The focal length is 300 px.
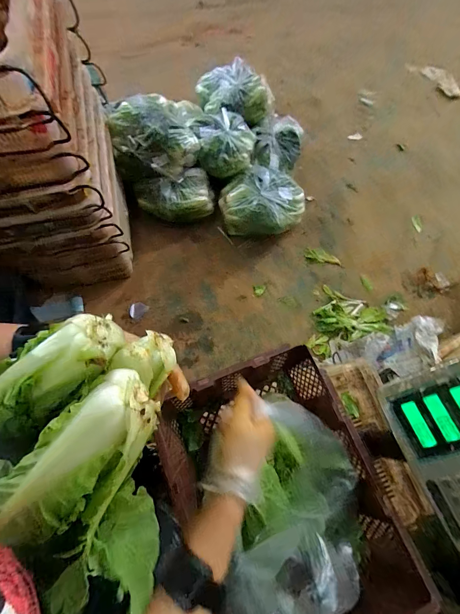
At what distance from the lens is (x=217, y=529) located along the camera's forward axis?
0.968ft

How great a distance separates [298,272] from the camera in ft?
4.68

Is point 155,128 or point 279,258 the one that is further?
point 279,258

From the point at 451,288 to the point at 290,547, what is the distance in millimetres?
1433

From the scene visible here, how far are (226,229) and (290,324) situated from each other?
1.751 ft

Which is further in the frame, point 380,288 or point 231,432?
point 380,288

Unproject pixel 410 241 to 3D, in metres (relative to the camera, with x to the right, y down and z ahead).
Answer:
(0.899, -0.328, 1.506)

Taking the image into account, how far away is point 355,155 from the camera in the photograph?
170.0 cm

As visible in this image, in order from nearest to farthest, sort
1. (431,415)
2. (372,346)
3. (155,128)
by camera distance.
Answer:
(431,415)
(372,346)
(155,128)

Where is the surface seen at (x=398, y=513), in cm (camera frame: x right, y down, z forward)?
(39.5, 48.5, 70.9)

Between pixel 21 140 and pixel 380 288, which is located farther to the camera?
pixel 380 288

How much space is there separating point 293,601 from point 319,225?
144.9 cm

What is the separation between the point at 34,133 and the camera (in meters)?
0.65

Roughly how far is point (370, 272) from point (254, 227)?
1.966 ft

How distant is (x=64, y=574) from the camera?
0.26m

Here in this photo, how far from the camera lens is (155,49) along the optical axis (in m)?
2.22

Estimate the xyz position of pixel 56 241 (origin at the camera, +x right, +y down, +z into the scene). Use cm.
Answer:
(-56.2, -21.1, 97.7)

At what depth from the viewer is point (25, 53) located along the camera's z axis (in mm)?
634

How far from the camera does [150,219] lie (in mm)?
1411

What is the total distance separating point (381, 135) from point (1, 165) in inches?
72.61

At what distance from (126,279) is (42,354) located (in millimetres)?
1245

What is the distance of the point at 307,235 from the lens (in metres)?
1.46

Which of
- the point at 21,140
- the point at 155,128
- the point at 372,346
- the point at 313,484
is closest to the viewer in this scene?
the point at 313,484
